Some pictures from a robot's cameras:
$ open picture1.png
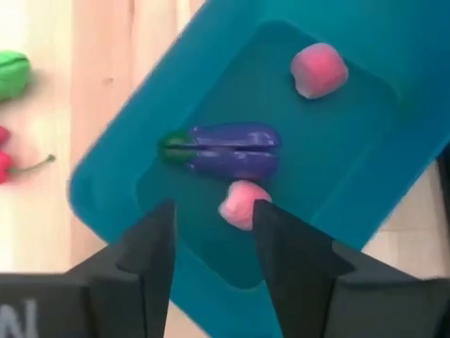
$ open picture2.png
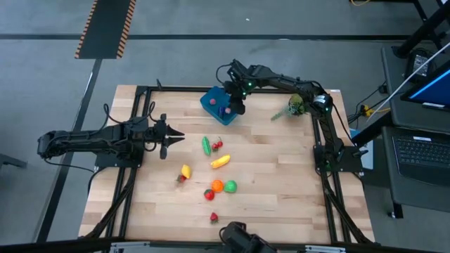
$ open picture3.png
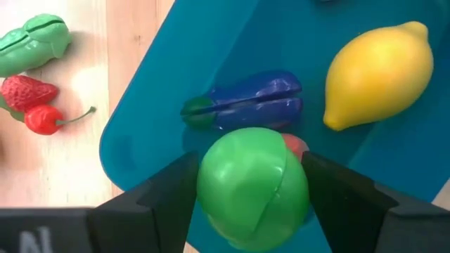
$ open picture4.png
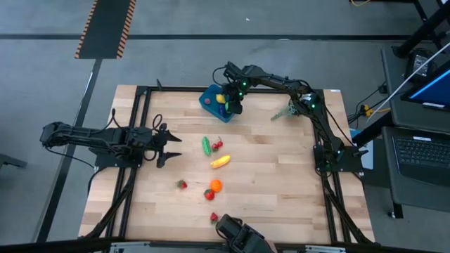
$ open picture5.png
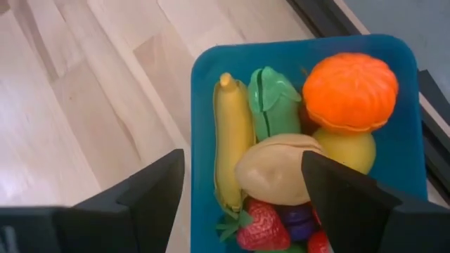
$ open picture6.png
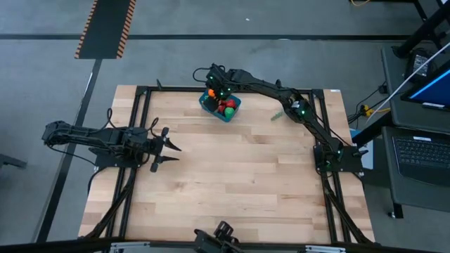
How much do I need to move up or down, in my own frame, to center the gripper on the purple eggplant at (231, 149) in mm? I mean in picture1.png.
3 millimetres up relative to the gripper axis.
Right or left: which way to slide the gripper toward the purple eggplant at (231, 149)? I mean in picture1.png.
Easy: right.
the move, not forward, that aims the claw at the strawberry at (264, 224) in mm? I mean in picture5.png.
That's 13 millimetres to the right and 46 millimetres down.
